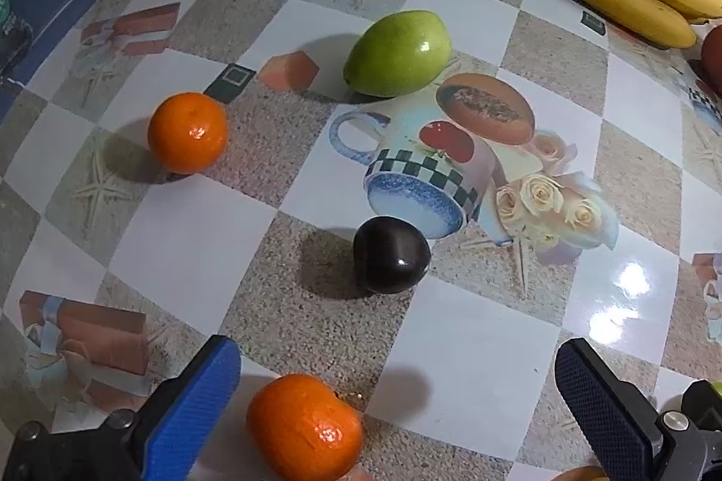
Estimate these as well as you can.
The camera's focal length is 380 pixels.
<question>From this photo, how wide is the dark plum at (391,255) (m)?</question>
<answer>My estimate is 0.03 m.</answer>
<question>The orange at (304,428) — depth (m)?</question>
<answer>The depth is 0.10 m.</answer>
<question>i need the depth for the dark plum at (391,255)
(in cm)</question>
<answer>Approximately 14 cm.</answer>
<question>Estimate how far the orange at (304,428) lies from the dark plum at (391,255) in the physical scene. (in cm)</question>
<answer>Approximately 7 cm.</answer>
